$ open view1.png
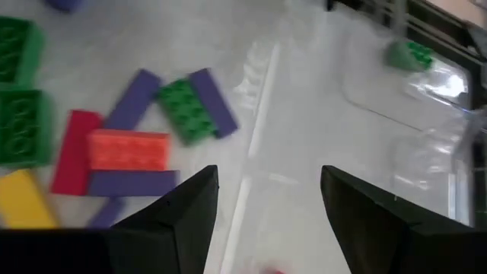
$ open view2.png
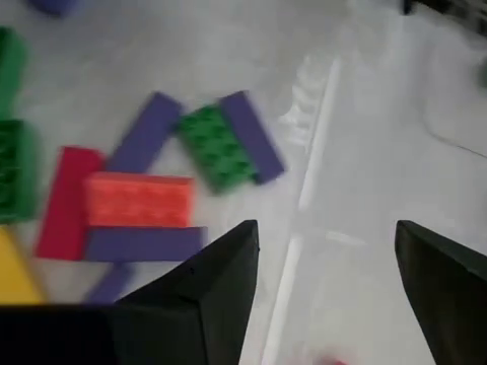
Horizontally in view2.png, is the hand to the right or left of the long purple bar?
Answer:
Right.
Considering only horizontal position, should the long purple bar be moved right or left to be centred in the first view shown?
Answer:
Right.
